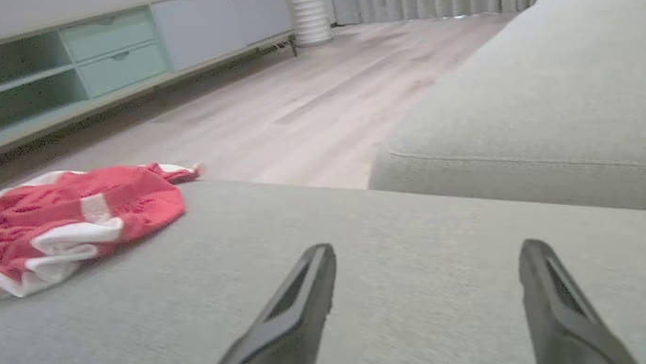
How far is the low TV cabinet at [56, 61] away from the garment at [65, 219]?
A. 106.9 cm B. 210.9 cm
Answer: B. 210.9 cm
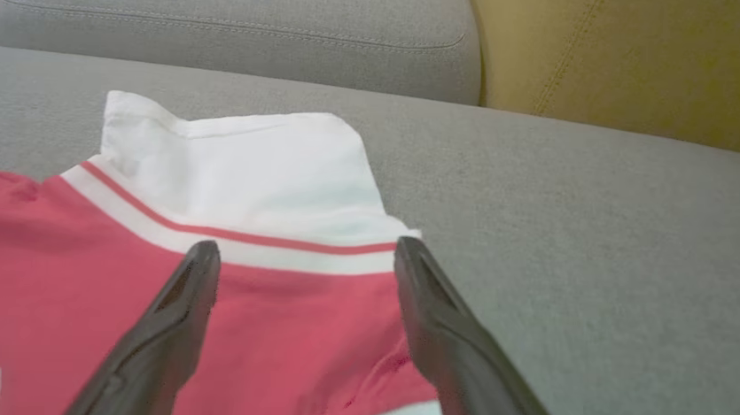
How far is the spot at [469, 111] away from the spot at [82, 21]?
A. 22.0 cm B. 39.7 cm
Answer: B. 39.7 cm
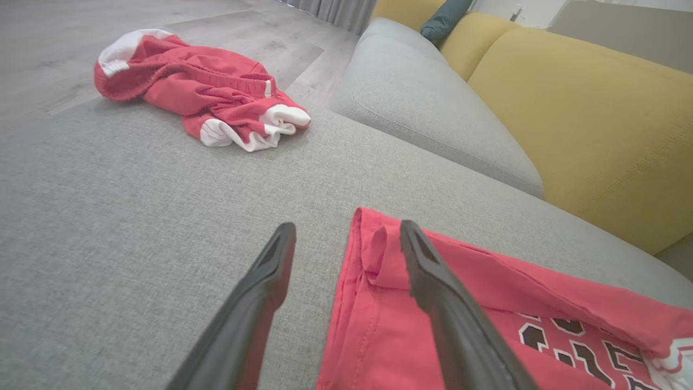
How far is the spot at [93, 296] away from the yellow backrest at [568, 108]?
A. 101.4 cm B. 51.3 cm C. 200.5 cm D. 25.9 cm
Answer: A. 101.4 cm
